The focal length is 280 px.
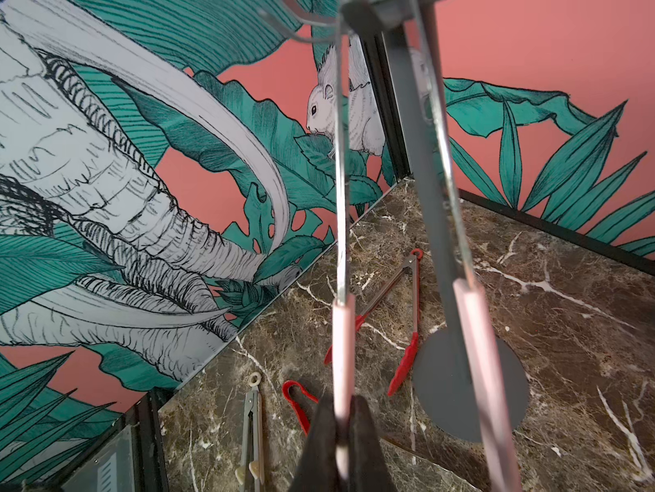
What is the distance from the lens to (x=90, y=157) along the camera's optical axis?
1.225 feet

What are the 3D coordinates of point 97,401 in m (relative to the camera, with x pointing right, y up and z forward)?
(-0.432, -0.272, 0.526)

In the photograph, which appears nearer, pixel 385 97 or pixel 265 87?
pixel 265 87

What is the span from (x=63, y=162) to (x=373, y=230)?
49.8cm

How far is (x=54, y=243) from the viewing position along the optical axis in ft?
1.281

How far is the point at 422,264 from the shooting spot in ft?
1.632

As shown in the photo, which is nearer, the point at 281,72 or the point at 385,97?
the point at 281,72

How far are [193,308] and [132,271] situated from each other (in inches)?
5.08

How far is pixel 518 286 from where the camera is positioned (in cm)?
40.8

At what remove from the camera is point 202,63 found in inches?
15.61

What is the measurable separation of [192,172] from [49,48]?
0.601 feet

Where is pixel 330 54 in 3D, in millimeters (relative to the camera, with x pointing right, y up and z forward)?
(7, 316, 496)

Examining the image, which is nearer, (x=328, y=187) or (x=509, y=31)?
(x=509, y=31)

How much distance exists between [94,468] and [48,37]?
643 millimetres

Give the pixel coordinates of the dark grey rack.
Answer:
[418, 170]

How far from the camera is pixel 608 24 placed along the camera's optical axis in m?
0.281

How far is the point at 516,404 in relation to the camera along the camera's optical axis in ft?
1.061

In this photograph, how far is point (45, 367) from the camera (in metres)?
0.452
